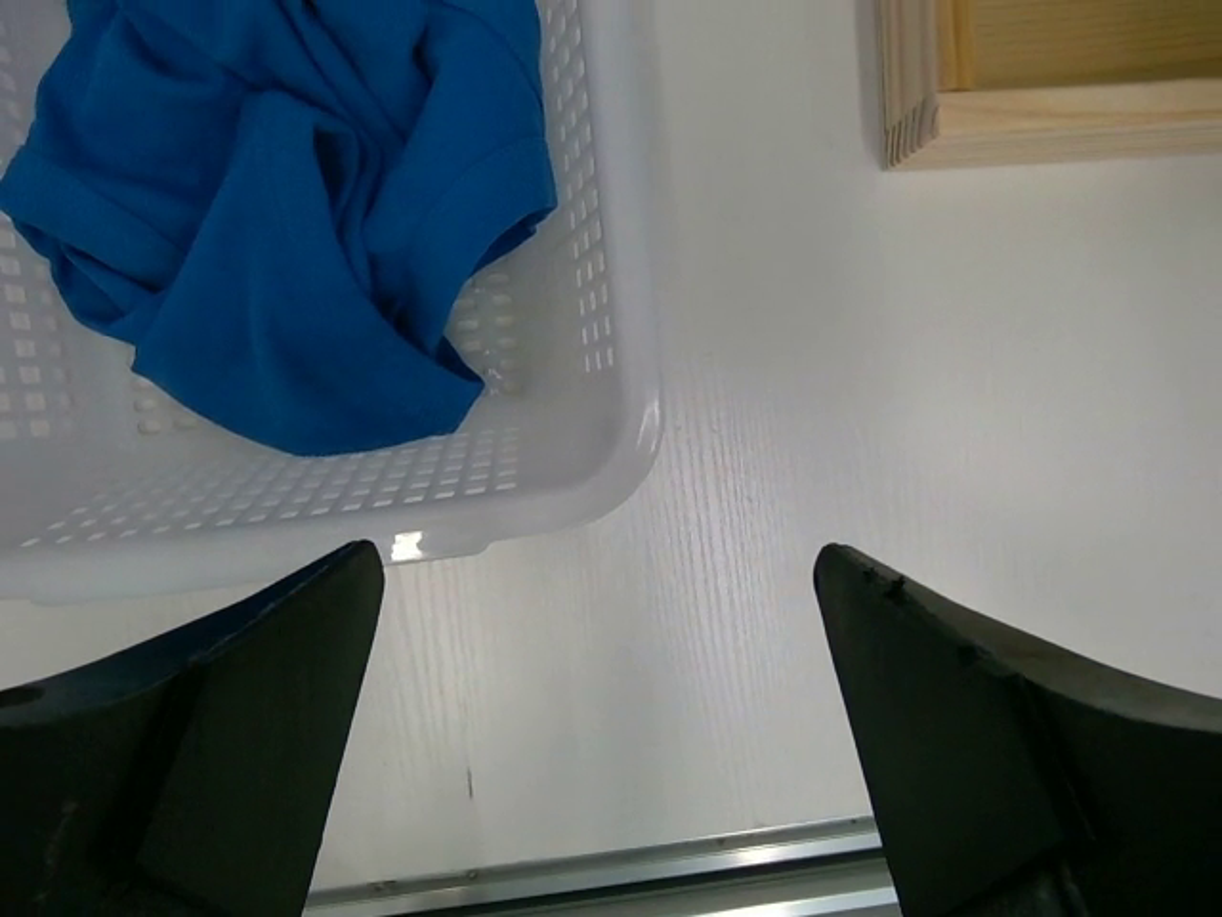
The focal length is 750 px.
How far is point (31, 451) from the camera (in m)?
0.29
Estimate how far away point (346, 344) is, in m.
0.28
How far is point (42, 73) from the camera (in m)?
0.30
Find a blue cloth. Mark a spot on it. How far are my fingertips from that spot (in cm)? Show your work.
Where the fingertips would meet: at (604, 562), depth: about 14.9 cm
Blue cloth: at (260, 190), depth: about 26.3 cm
Ahead = object depth - fingertip depth = 26.3 - 14.9 = 11.4 cm
Right of the fingertips: about -12.4 cm
Down from the fingertips: about -11.7 cm
Straight-line distance = sqrt(ahead^2 + right^2 + down^2) = sqrt(11.4^2 + (-12.4)^2 + (-11.7)^2) = 20.5 cm
